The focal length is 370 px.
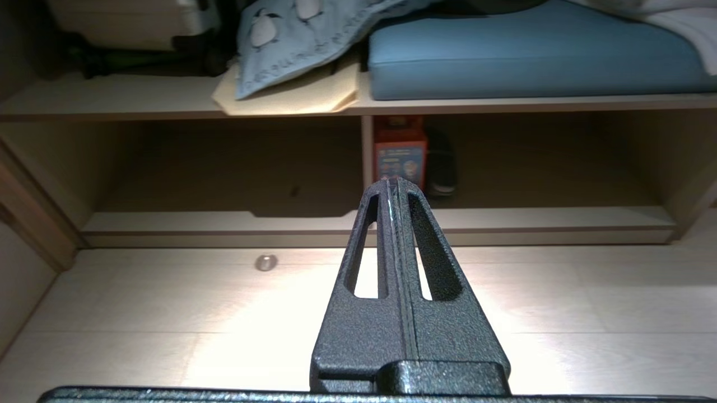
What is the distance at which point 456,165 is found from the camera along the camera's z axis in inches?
41.02

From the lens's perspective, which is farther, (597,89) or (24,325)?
(24,325)

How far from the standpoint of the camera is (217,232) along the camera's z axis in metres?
0.976

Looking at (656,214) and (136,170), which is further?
(136,170)

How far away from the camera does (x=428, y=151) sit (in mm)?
1059

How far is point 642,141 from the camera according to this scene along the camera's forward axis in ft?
3.371

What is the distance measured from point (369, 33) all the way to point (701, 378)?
0.984 meters

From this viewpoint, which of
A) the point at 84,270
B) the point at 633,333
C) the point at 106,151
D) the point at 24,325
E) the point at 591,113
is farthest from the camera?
the point at 591,113

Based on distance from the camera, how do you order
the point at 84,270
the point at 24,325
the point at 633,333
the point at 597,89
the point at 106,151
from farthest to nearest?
the point at 106,151 → the point at 84,270 → the point at 24,325 → the point at 633,333 → the point at 597,89

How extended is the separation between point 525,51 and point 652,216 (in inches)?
24.07

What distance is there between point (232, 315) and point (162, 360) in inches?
6.62

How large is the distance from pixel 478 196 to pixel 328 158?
0.469 metres

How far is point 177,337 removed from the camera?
0.838m

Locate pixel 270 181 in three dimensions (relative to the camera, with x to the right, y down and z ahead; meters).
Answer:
(-0.262, -0.070, 1.098)

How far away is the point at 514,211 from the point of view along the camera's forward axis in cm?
97.2

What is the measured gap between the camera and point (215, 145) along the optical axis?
48.41 inches

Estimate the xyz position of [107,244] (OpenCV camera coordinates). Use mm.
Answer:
(-706, 114, 1022)

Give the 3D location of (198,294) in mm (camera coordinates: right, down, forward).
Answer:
(-403, 225, 916)

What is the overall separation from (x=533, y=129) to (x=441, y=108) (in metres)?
0.661

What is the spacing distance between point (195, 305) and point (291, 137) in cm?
61.5

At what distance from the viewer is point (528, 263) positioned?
0.937m

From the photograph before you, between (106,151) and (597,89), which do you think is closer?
(597,89)

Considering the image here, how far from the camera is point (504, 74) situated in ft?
2.245
